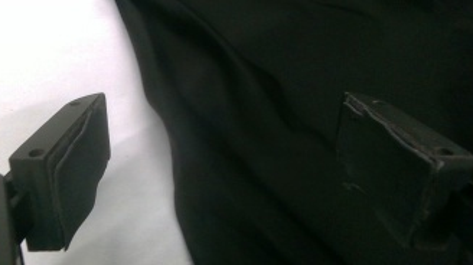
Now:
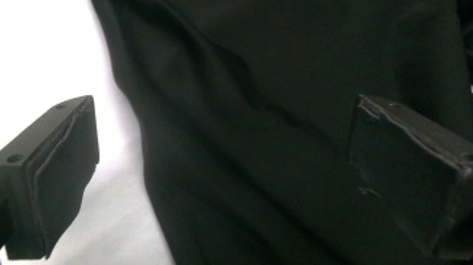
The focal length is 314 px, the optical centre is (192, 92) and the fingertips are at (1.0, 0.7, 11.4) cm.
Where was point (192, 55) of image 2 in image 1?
[224, 68]
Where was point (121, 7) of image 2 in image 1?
[150, 18]
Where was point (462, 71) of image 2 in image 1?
out of view
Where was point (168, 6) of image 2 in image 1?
[198, 16]
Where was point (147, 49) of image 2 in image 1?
[177, 62]
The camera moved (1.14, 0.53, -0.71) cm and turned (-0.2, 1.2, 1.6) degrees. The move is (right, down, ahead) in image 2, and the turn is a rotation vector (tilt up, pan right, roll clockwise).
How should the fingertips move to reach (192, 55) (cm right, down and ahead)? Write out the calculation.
Match in image 1: (224, 68)
Lens distortion: small
Without the rotation = (224, 68) rotated by (0.2, -1.2, -1.6) degrees = (217, 66)
Shift in x = 217 - 192 = 25 px
Pixels from centre = 217 - 192 = 25 px
Depth = (focal length * move right - pixels from centre * move ahead) / shift = (314 * 1.14 - 25 * (-0.71)) / 25 = (357.96 - (-17.75)) / 25 = 375.71 / 25 = 15.0 cm
Right of the camera = (x - centre x) * depth / focal length = (192 - 192) * 15.0 / 314 = 0.0 cm
Down from the camera = (y - centre y) * depth / focal length = (55 - 92) * 15.0 / 314 = -1.8 cm
From the fingertips = (right, down, depth) - fingertips = (0.0, -1.8, 15.0) - (1.0, 0.7, 11.4) = (-1.0, -2.5, 3.6) cm
Between the fingers? no
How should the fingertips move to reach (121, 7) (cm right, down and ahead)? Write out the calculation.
Match in image 1: (150, 18)
Lens distortion: small
Without the rotation = (150, 18) rotated by (0.2, -1.2, -1.6) degrees = (141, 18)
Shift in x = 141 - 121 = 20 px
Pixels from centre = 141 - 192 = -51 px
Depth = (focal length * move right - pixels from centre * move ahead) / shift = (314 * 1.14 - (-51) * (-0.71)) / 20 = (357.96 - 36.21) / 20 = 321.75 / 20 = 16.1 cm
Right of the camera = (x - centre x) * depth / focal length = (121 - 192) * 16.1 / 314 = -3.6 cm
Down from the camera = (y - centre y) * depth / focal length = (7 - 92) * 16.1 / 314 = -4.4 cm
From the fingertips = (right, down, depth) - fingertips = (-3.6, -4.4, 16.1) - (1.0, 0.7, 11.4) = (-4.6, -5.1, 4.7) cm
Between the fingers? no
